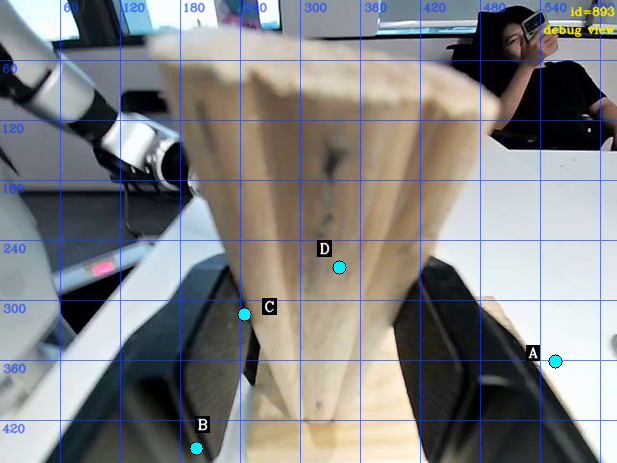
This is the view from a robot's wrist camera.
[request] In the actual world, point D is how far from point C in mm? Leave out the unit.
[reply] 32
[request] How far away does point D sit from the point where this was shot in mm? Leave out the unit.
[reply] 63
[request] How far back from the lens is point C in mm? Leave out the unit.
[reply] 79
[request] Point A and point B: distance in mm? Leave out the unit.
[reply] 331
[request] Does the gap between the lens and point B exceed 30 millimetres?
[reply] yes
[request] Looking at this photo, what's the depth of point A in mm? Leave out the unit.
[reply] 270
